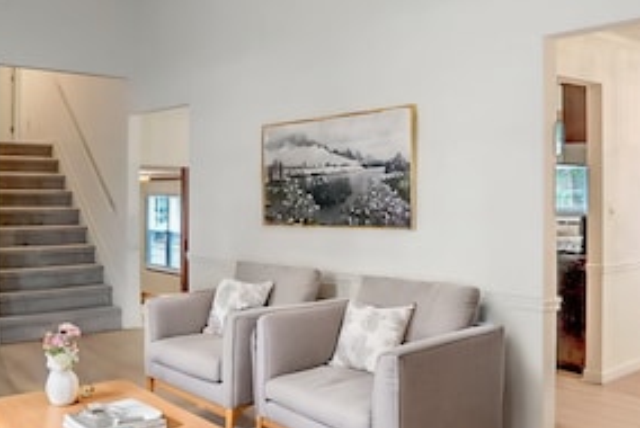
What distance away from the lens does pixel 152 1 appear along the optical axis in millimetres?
6515

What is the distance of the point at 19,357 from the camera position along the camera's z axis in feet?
19.2

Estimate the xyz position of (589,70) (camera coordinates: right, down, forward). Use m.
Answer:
(1.90, -1.01, 4.95)

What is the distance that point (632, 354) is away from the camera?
534cm

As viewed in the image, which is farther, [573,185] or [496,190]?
[573,185]

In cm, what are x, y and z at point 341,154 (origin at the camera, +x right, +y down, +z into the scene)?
(14, -38, 451)

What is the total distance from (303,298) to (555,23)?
2.13m

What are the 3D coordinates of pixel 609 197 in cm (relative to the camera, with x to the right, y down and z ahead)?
(211, -13, 515)

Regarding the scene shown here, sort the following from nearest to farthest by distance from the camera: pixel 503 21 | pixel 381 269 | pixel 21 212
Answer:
pixel 503 21 < pixel 381 269 < pixel 21 212

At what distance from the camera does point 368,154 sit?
170 inches

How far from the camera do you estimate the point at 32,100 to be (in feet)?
28.8

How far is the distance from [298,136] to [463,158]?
139cm

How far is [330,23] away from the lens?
4.57 meters

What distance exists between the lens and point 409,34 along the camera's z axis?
13.3 ft

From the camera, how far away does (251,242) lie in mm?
5353

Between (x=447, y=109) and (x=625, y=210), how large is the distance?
2.24m

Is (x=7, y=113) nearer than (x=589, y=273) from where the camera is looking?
No

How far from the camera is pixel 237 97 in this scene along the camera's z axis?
542 cm

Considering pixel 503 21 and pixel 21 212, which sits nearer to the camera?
pixel 503 21

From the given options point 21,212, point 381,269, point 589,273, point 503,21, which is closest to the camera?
point 503,21

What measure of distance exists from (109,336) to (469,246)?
4051 mm

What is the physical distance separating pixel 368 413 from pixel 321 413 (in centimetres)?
29

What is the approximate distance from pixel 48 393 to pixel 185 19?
3.69 metres
